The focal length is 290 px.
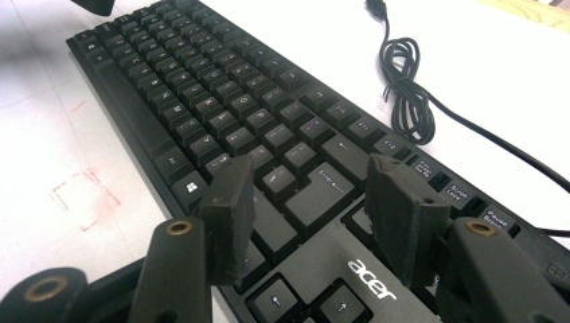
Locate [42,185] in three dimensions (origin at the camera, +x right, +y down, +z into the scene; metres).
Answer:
(-0.154, 0.015, 0.184)

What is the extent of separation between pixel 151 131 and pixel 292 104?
91mm

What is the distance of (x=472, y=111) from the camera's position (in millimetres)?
210

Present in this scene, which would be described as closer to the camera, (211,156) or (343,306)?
(343,306)

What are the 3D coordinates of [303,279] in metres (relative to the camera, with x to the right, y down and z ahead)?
(0.008, 0.051, 0.126)

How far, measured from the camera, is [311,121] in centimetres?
17.6

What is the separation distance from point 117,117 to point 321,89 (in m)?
0.140

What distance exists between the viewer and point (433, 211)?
7.0 cm

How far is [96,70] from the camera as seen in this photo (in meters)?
0.228

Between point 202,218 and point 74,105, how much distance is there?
0.223 meters

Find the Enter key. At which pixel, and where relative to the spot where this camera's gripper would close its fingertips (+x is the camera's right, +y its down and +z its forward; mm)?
(323, 193), offset (11, 10, 35)

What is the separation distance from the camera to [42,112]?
8.93 inches

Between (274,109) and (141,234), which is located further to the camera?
(274,109)

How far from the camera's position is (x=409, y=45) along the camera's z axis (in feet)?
0.806

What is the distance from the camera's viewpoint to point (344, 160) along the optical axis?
157 mm

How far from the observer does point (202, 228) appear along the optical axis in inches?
2.72

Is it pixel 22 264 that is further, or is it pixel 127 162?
pixel 127 162

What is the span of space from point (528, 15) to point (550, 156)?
232mm
